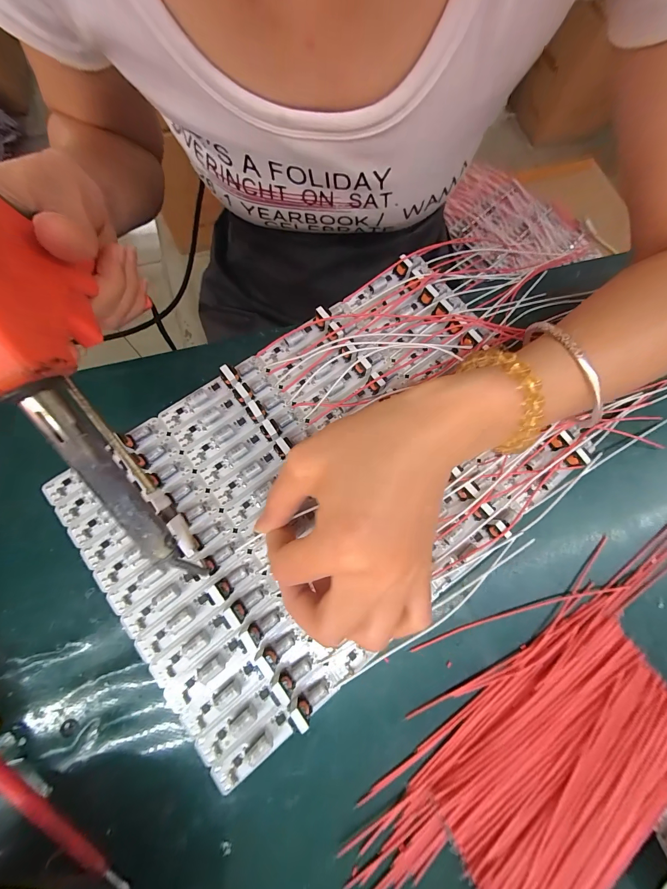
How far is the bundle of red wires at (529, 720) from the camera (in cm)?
16.7
